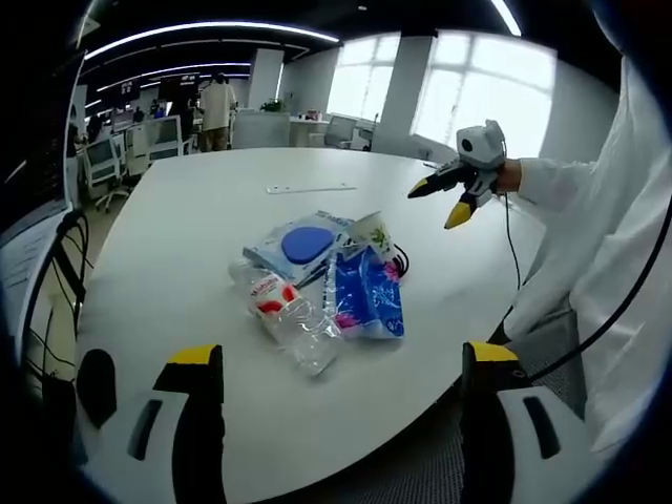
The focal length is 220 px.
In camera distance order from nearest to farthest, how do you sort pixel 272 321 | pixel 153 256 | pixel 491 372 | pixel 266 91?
pixel 491 372 → pixel 272 321 → pixel 153 256 → pixel 266 91

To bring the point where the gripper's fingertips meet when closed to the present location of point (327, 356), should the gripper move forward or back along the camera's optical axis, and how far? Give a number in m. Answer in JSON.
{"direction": "forward", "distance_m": 0.098}

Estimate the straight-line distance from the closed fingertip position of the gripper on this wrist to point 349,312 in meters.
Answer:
0.14

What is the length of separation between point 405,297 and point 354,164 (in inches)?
31.76

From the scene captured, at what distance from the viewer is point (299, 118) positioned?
10.592 ft

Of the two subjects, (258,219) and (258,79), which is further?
(258,79)

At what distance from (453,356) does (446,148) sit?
2.73m

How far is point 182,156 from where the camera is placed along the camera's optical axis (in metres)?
0.77

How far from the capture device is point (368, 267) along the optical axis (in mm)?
317

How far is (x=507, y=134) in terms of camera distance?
1.66 meters

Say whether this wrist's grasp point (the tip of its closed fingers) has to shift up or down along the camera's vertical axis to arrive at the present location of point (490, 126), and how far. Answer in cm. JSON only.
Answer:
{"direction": "up", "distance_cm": 24.3}

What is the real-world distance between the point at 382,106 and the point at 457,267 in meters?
3.51

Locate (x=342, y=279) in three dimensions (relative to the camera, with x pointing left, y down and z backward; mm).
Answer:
(1, 42, -309)

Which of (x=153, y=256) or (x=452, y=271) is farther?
(x=452, y=271)

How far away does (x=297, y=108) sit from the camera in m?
4.95

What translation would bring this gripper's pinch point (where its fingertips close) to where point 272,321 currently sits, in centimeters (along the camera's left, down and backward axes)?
(7.1, 2.4, -9.0)

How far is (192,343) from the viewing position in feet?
0.66

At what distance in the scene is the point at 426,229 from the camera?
1.854 ft

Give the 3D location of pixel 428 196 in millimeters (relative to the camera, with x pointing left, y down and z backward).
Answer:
(-341, -212, -822)

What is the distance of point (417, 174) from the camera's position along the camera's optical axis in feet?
3.69

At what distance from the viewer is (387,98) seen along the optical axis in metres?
2.80

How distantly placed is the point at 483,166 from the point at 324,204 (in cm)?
39.0

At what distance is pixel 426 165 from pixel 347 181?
105.2 centimetres

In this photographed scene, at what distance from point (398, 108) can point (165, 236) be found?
10.968 ft

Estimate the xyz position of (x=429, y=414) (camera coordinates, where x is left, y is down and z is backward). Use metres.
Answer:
(-0.104, 0.198, -0.197)

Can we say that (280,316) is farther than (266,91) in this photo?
No

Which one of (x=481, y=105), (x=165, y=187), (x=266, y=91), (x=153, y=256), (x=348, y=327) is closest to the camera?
(x=348, y=327)
